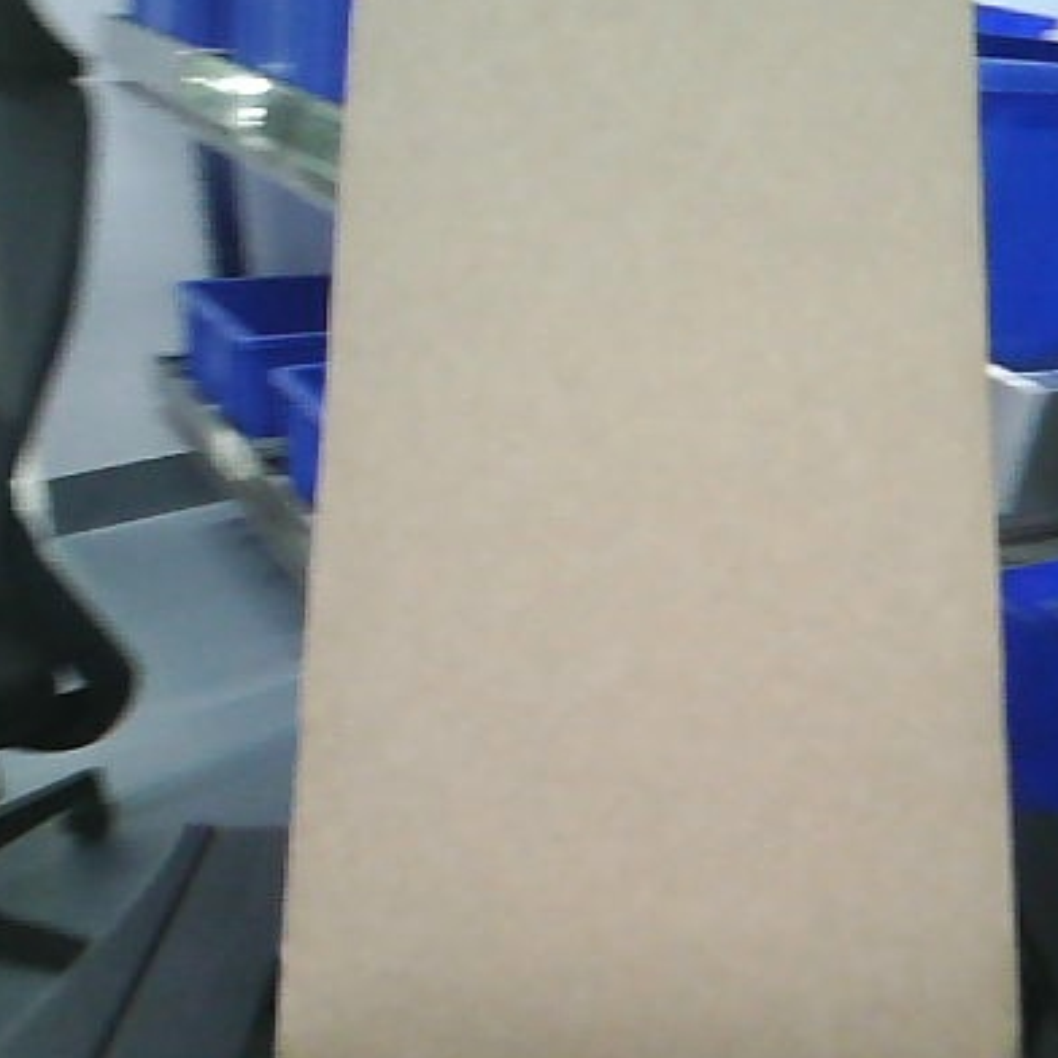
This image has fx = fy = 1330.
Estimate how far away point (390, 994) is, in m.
0.080
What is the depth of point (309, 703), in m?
0.084
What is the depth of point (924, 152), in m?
0.092
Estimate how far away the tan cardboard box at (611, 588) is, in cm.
8.5
